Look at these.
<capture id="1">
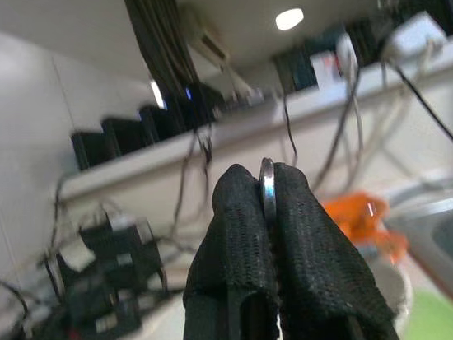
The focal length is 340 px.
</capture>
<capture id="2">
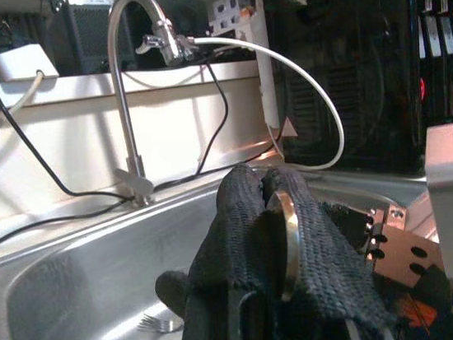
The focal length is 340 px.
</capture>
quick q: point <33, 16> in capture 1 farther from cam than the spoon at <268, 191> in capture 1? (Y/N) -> Y
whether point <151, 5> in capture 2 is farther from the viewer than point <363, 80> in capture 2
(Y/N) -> N
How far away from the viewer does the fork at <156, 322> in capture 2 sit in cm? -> 56.2 cm
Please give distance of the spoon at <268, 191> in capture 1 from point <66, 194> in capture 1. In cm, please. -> 77.5 cm
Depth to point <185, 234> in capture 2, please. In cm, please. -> 61.9 cm
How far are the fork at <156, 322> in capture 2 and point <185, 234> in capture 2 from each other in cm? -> 15.2 cm
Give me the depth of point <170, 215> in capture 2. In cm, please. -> 60.2 cm
